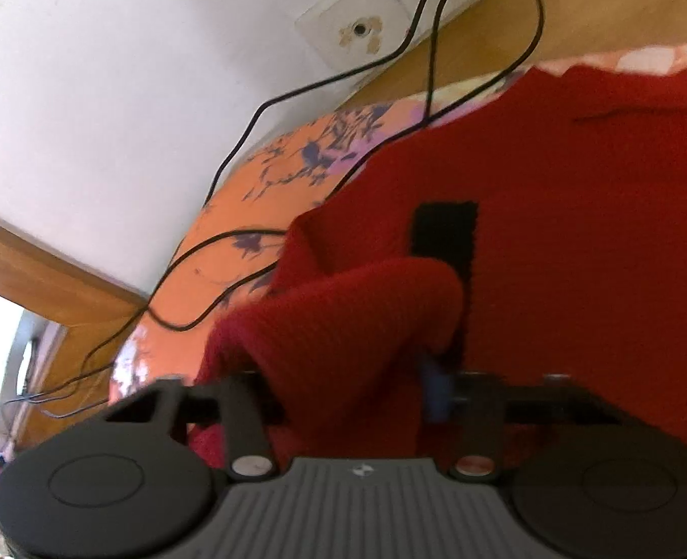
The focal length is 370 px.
distance from camera to the sweater at (619,252): 137 mm
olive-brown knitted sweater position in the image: not in frame
